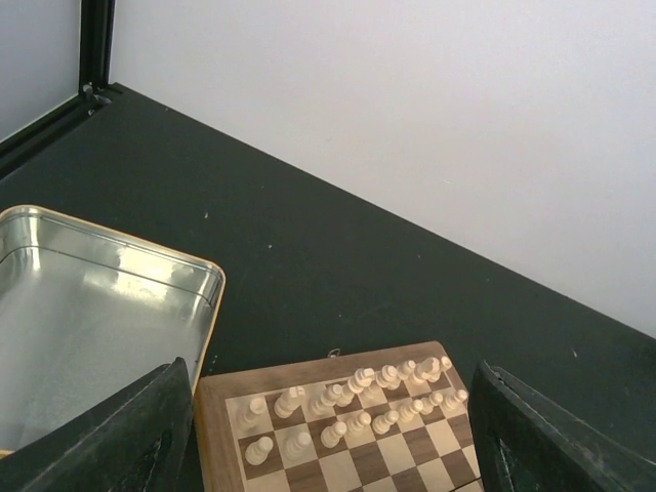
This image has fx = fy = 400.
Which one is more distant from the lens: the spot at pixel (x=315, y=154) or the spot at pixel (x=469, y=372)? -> the spot at pixel (x=315, y=154)
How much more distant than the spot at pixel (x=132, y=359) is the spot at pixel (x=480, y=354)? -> 19.8 cm
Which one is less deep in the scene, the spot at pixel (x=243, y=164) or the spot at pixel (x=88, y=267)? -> the spot at pixel (x=88, y=267)
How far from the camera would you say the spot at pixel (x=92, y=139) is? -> 49.2 cm
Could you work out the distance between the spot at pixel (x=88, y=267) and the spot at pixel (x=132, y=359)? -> 10.3 cm
